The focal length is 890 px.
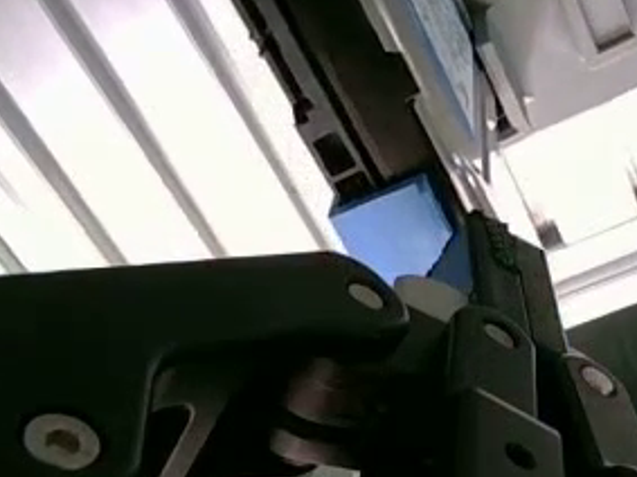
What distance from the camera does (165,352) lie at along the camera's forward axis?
0.090 metres

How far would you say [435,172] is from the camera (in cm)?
16.9

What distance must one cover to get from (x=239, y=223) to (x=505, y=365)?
25.1cm

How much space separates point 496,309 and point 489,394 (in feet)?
0.121

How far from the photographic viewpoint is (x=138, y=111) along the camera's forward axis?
33.8cm

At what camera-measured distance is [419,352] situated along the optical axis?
0.375 feet

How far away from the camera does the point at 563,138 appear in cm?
32.1

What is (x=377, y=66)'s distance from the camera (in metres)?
0.162

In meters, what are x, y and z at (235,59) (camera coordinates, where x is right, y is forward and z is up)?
(-0.028, 0.325, 0.062)

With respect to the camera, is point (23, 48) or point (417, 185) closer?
point (417, 185)

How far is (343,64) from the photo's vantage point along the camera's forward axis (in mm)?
163

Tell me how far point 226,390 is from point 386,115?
81mm

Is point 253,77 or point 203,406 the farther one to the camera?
point 253,77

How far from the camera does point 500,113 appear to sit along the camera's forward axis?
278 mm

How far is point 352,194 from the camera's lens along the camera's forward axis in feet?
0.570

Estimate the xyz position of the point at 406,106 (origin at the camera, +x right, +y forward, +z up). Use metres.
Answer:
(0.016, 0.164, 0.024)

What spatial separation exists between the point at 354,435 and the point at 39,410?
43mm

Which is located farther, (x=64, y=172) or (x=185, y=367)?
(x=64, y=172)

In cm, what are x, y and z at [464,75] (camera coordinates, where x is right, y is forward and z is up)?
(3.7, 22.3, 4.0)

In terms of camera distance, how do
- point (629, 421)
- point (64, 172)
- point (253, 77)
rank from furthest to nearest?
point (64, 172) > point (253, 77) > point (629, 421)

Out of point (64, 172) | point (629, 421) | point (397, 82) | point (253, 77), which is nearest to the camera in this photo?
point (629, 421)

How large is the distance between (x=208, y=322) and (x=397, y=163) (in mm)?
81
